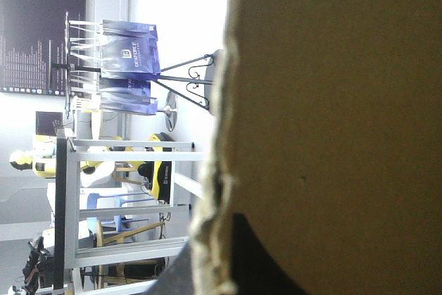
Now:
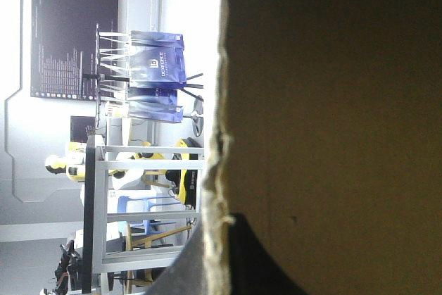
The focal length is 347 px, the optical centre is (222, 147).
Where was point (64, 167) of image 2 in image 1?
[30, 163]
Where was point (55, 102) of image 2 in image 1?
[19, 97]
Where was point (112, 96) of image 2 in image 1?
[82, 87]
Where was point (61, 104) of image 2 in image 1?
[25, 99]
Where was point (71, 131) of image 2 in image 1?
[36, 127]
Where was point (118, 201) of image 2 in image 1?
[88, 198]
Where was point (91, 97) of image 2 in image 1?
[57, 92]
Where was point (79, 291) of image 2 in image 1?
[50, 288]
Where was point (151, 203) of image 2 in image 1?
[123, 200]
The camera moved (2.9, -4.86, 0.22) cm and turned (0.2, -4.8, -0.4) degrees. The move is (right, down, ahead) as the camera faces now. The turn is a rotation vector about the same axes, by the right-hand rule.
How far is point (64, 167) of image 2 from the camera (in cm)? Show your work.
Match in image 1: (30, 163)
Lens distortion: small
Corrected for the turn = (30, 163) rotated by (-0.2, 4.8, 0.4) degrees = (66, 162)
Parallax in y = 162 - 167 = -5 px, too small to triangulate
Estimated depth ≈ 362.1 cm
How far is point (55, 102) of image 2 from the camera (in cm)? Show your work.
Match in image 1: (19, 97)
Lens distortion: small
Corrected for the turn = (19, 97) rotated by (-0.2, 4.8, 0.4) degrees = (57, 99)
Parallax in y = 99 - 102 = -3 px, too small to triangulate
Estimated depth ≈ 533.0 cm
